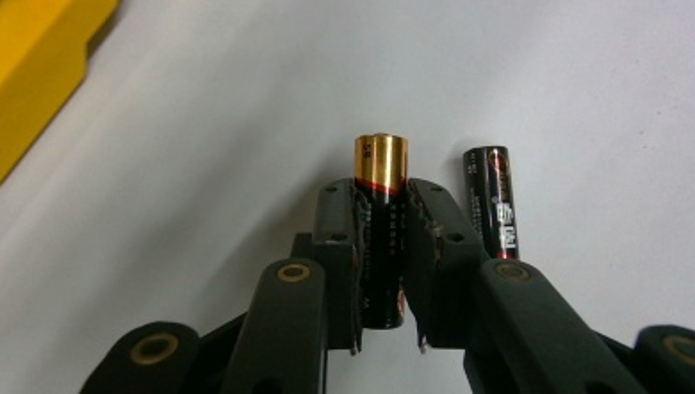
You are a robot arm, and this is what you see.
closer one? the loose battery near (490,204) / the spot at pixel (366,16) The loose battery near (490,204).
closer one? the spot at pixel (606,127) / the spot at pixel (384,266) The spot at pixel (384,266).
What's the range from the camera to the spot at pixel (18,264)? 12.6 cm.
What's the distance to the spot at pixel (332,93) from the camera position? 13.5 cm.
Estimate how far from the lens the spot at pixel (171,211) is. 12.9 cm.
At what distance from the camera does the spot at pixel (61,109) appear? 13.3 cm.
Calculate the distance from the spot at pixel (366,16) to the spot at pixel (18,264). 14.5 cm.
